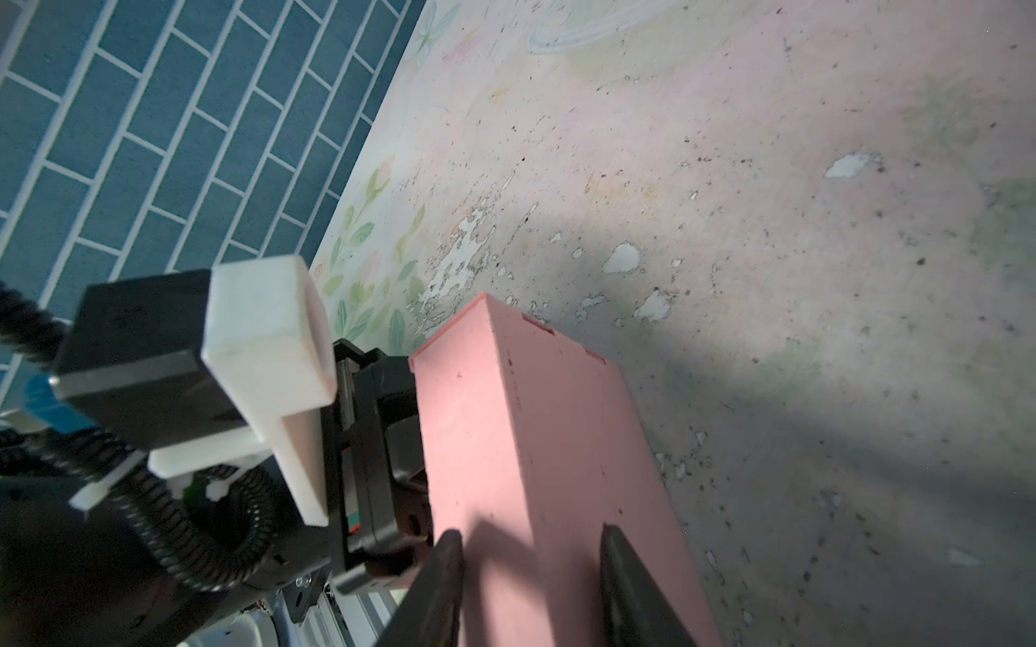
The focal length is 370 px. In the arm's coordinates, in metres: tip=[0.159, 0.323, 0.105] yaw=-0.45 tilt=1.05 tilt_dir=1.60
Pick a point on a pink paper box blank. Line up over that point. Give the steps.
Pink paper box blank: pixel (537, 454)
Going straight down, the gripper lands at: (523, 547)
Offset right in the picture ≈ 0.007 m
Offset up in the picture ≈ 0.021 m
Picture right, in the arm's axes = (cos(yaw), sin(yaw)) = (cos(-0.45), sin(-0.45)) = (0.900, -0.435)
Picture up, in the arm's axes = (-sin(yaw), cos(yaw)) = (0.435, 0.900)
Move = offset right × picture right + offset up × picture up = 0.007 × (0.900, -0.435) + 0.021 × (0.435, 0.900) = (0.015, 0.016) m
Target = tip + move = (0.159, 0.323) + (0.015, 0.016) = (0.174, 0.339) m
Distance to move = √(0.015² + 0.016²) = 0.022 m
Lined up to begin with (within 0.02 m)? 0.022 ≥ 0.02, so no
